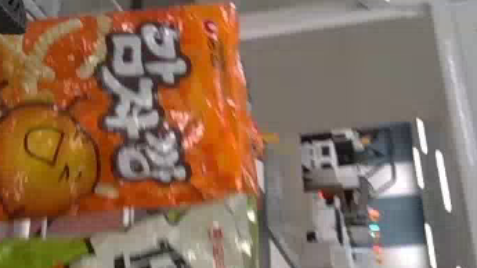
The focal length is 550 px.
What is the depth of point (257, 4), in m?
1.940
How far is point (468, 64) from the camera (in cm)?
39.5
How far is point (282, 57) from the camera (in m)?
2.070
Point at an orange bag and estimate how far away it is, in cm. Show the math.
Location: (111, 111)
Opposite edges: (89, 17), (98, 209)
Span in pixels = sqrt((98 - 89)**2 + (209 - 17)**2) = 192 px
Physical span ~ 13.6 cm
Depth = focal length * physical span / span in pixels = 550 * 13.6 / 192 = 39.0 cm
